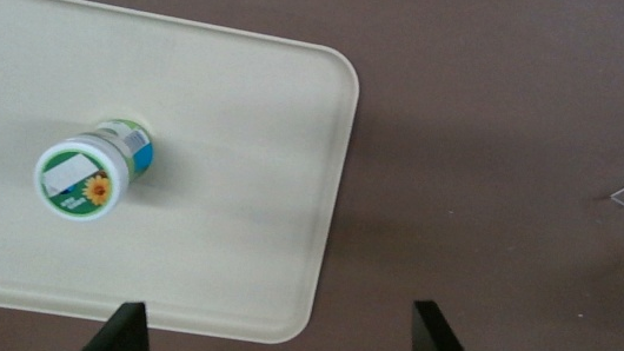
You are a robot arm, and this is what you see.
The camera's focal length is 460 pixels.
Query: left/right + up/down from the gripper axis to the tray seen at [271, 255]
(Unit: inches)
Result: left 1.0 in, down 2.8 in
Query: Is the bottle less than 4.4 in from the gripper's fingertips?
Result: no
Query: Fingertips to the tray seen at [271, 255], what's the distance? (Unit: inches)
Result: ~9.8 in
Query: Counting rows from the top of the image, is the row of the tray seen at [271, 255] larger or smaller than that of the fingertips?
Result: smaller
